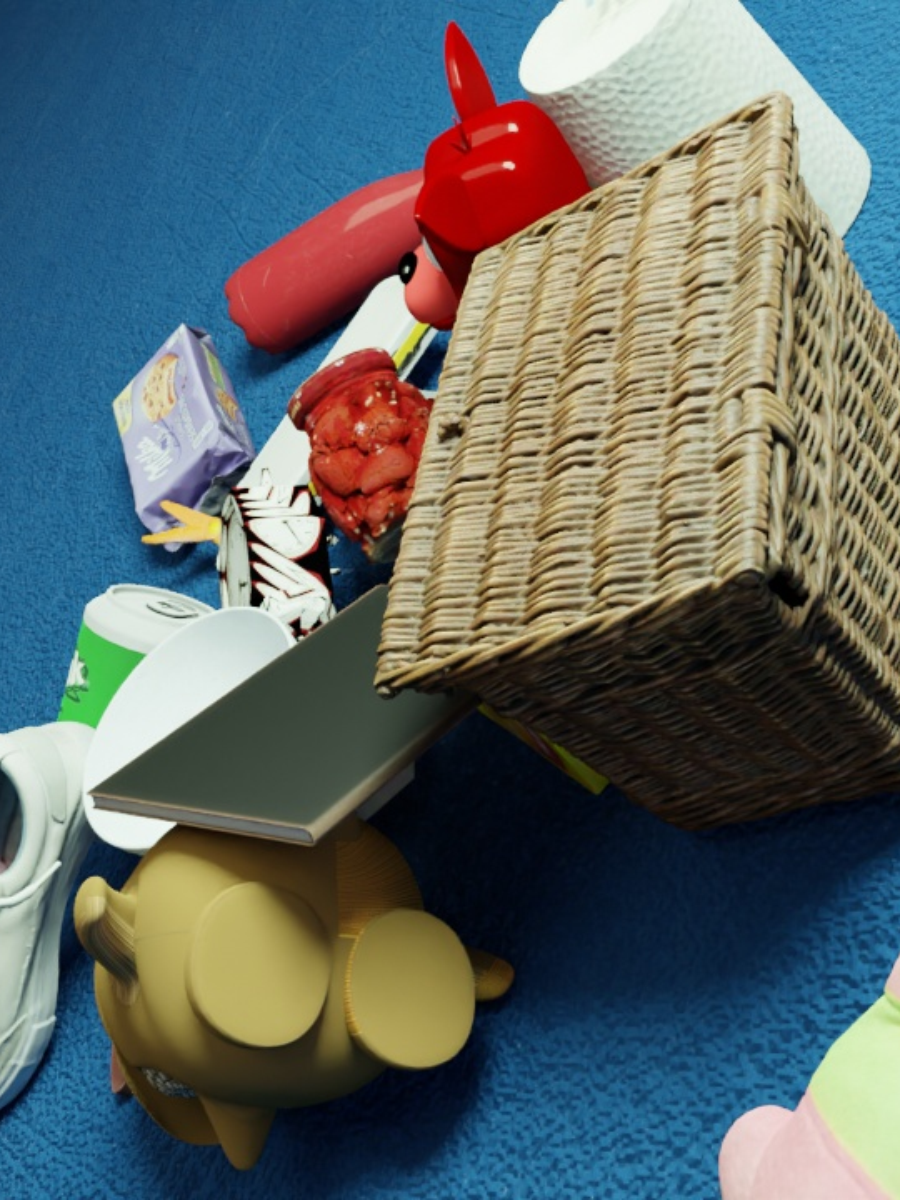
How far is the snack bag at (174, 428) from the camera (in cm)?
116.7
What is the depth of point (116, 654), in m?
0.862
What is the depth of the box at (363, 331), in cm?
99.8
